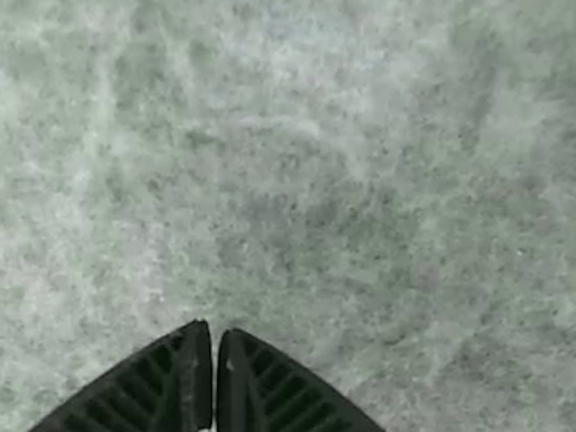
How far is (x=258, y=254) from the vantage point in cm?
13.4

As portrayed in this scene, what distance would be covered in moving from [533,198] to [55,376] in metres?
0.098

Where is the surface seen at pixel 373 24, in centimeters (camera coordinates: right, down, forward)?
(1.5, -3.4, 12.5)

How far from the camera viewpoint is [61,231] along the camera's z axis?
130 millimetres

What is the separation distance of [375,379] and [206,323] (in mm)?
36

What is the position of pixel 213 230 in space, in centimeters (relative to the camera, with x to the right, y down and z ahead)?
(-1.4, 0.3, 13.2)

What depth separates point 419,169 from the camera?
0.132 metres

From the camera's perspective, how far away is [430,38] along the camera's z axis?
12.7 centimetres

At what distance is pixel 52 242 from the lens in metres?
0.130

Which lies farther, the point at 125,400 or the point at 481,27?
the point at 481,27

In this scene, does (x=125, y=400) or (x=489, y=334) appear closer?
(x=125, y=400)

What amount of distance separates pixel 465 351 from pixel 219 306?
1.95 inches

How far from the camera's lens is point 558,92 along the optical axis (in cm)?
13.1

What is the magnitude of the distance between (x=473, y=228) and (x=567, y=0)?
43 mm

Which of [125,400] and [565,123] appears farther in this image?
[565,123]

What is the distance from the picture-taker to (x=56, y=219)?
12.9cm

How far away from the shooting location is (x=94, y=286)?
0.133 metres

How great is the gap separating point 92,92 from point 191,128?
1.8cm

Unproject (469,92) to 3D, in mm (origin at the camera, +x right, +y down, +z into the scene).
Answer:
(32, -22, 130)

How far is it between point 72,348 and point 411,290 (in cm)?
6.7

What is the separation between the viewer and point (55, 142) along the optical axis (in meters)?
0.126
